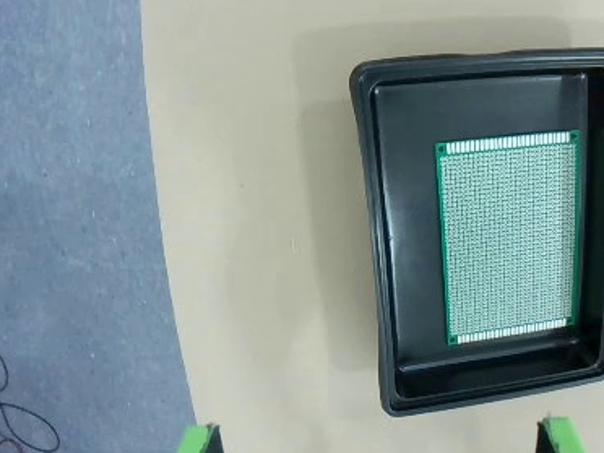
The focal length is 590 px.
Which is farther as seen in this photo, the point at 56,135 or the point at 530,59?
the point at 56,135

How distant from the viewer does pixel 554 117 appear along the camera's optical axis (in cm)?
28.3

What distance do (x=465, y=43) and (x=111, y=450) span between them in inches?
58.42

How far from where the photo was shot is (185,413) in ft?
4.546

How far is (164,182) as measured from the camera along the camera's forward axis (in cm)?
30.1

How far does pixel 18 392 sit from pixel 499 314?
142.6 cm

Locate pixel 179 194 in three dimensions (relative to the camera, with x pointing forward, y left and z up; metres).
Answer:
(0.302, 0.064, 0.017)

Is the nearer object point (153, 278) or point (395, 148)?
point (395, 148)

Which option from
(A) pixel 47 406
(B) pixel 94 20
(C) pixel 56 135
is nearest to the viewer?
(B) pixel 94 20

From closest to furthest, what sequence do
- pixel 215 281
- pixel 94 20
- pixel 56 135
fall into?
pixel 215 281 < pixel 94 20 < pixel 56 135

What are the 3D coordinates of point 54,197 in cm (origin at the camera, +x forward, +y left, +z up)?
(120.0, 54.0, 6.7)

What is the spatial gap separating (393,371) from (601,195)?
147 mm

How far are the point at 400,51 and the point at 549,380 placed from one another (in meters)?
0.202

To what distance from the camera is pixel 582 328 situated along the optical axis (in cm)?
31.7

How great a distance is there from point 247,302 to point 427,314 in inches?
3.99

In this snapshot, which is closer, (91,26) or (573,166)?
(573,166)

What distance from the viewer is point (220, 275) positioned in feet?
1.041

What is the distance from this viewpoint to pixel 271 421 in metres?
0.351

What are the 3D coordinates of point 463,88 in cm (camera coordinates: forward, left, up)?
(27.9, -7.9, 7.0)

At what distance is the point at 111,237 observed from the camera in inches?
48.34

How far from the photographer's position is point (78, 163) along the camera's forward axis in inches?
46.17

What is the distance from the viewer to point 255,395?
0.344 meters

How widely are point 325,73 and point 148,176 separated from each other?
3.132 ft
